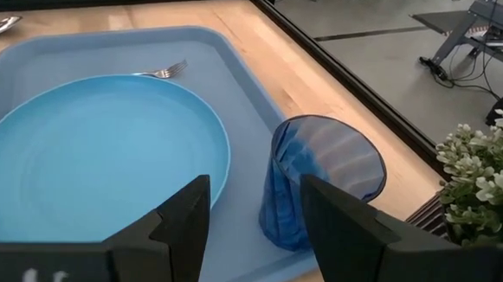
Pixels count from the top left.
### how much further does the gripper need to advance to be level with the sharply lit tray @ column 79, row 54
Approximately 36.8 cm

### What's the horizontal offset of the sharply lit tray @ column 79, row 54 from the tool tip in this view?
Left by 24.9 cm

